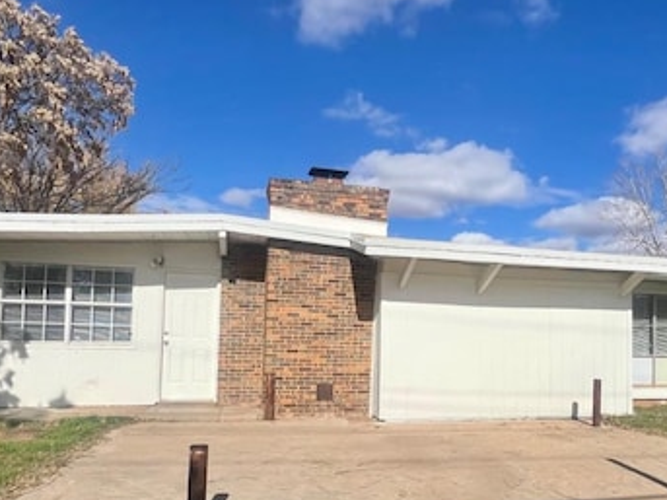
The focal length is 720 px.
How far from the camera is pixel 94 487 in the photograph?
21.0 feet

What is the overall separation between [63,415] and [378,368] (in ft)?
15.0

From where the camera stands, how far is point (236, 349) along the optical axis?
37.6ft

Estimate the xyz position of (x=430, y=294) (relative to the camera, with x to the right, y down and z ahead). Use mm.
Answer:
(1526, 701, 11041)

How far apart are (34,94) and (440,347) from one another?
37.7 feet

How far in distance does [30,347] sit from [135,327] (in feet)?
4.99

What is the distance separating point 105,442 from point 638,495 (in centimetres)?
589

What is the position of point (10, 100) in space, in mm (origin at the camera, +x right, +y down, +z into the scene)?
(-6674, -3109, 15606)

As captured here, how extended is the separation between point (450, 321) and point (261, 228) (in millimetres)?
3249

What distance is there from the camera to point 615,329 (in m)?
11.9

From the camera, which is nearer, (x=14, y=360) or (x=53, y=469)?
(x=53, y=469)

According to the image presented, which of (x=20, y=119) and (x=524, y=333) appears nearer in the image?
(x=524, y=333)

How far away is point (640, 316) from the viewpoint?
13.2 meters

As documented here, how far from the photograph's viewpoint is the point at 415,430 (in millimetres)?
9926

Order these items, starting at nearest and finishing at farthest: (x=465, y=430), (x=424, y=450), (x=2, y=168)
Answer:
(x=424, y=450)
(x=465, y=430)
(x=2, y=168)

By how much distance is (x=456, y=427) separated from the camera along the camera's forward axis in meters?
10.4

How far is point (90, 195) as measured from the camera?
23272mm

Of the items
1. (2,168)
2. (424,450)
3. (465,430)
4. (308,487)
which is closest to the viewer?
(308,487)

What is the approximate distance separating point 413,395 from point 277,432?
2375 mm

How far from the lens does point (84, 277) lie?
1154cm

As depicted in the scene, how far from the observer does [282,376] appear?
10.9m

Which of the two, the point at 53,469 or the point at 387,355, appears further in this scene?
the point at 387,355

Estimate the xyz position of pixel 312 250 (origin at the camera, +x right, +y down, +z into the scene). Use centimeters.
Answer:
(-31, 1, 1112)
